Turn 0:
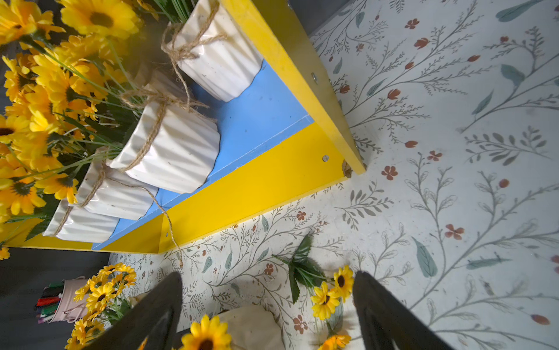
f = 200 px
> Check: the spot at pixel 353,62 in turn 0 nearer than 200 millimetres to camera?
no
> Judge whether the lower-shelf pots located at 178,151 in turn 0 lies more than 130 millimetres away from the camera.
yes
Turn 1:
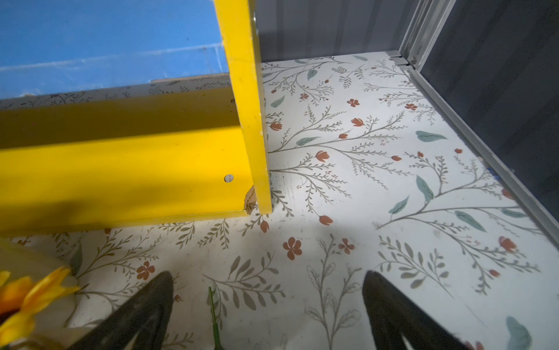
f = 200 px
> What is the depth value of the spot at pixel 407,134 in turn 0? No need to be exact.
245 millimetres or so.
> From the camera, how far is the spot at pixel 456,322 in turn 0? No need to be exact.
172 millimetres or so.
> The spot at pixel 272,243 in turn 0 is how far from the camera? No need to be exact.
Looks like 314 millimetres.
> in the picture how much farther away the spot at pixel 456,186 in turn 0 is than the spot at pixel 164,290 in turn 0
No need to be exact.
About 123 millimetres.
